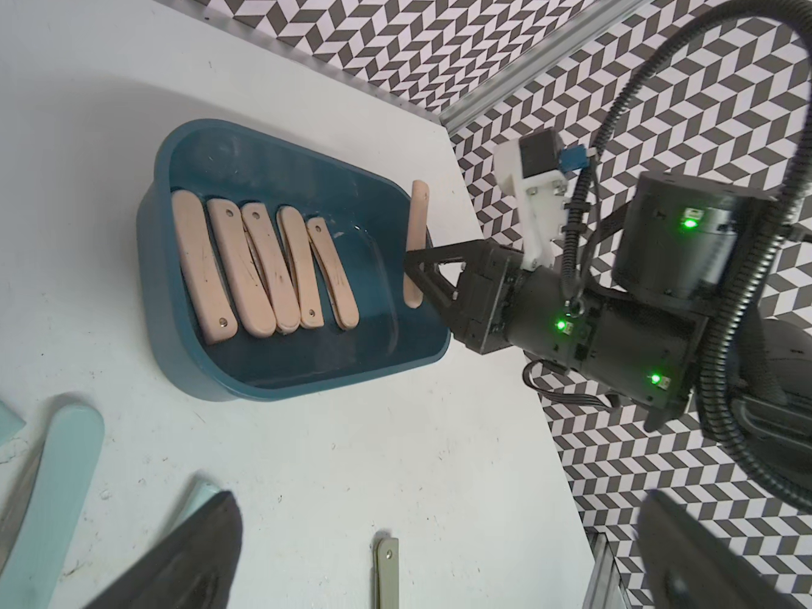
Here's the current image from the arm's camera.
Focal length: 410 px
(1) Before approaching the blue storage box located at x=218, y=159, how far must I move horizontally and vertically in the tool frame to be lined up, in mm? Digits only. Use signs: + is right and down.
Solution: -141, -24
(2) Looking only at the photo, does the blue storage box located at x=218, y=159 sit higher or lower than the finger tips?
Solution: higher
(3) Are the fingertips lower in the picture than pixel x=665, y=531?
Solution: no
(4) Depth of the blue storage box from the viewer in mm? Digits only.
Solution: 282
